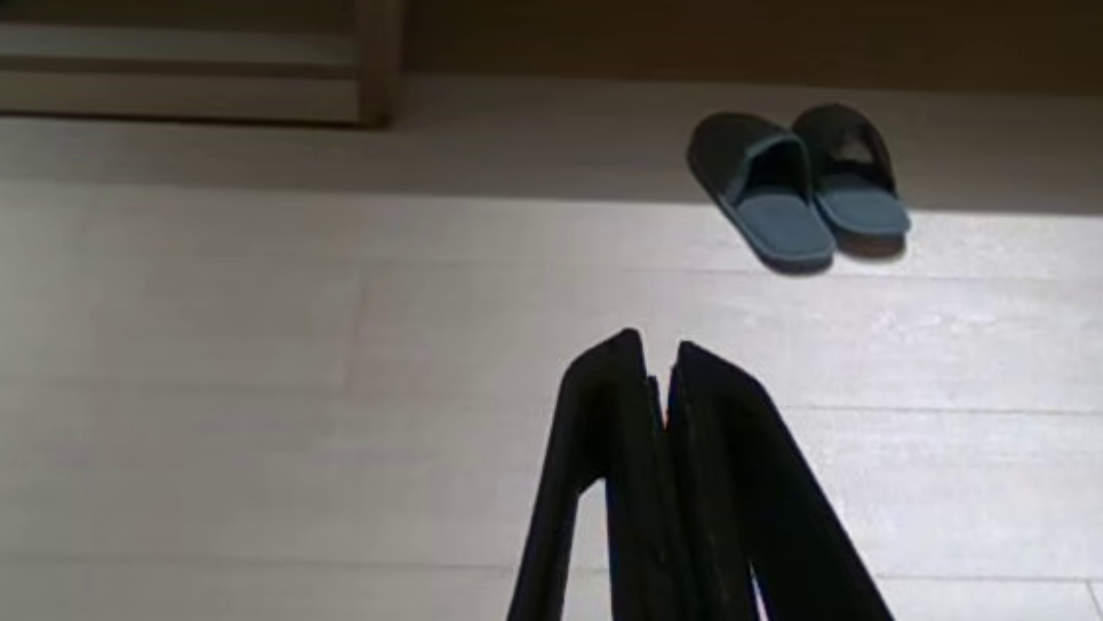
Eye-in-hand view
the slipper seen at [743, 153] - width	0.1 m
